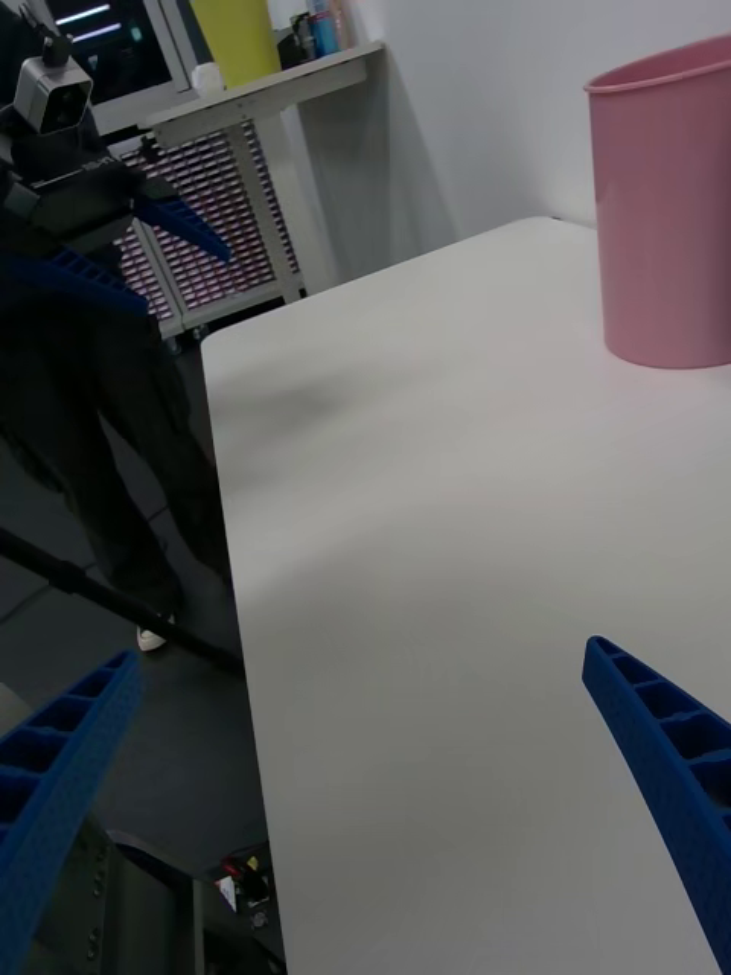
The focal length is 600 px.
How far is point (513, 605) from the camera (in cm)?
36.1
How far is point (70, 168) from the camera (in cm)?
44.7
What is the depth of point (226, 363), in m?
0.83
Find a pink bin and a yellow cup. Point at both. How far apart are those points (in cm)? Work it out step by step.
Pink bin: pixel (661, 143), depth: about 41.7 cm
Yellow cup: pixel (242, 41), depth: about 148.6 cm
Difference across the image: about 102.1 cm
Depth difference = 148.6 - 41.7 = 106.9 cm
Total distance = sqrt(difference across the image^2 + depth difference^2) = sqrt(102.1^2 + 106.9^2) = 147.8 cm
